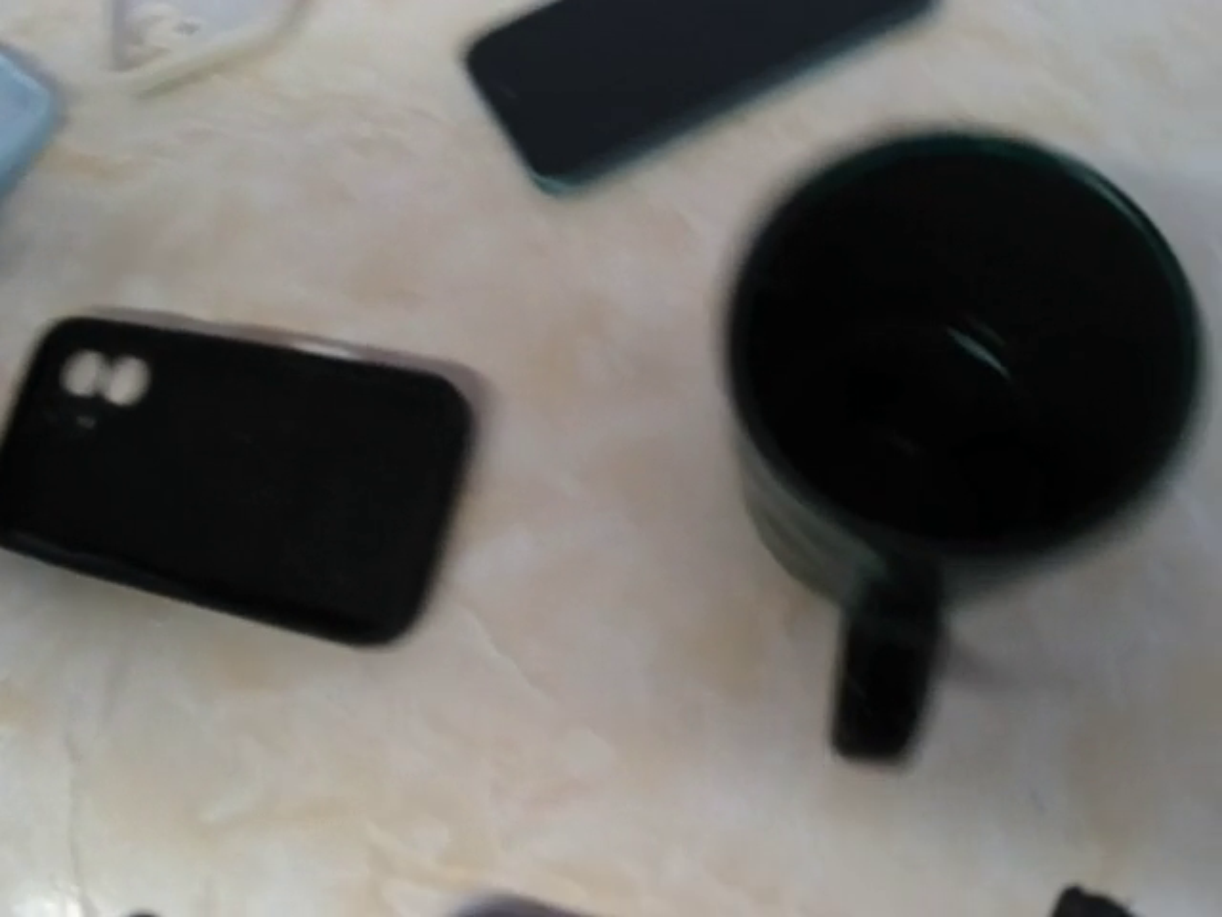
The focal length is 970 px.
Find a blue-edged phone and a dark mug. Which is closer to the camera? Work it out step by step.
Blue-edged phone: pixel (27, 96), depth ≈ 33.1 cm
Dark mug: pixel (965, 342), depth ≈ 23.7 cm
Compare the depths: 23.7 < 33.1
Closer: dark mug
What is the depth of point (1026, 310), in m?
0.21
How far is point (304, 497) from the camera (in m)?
0.26
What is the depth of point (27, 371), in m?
0.28
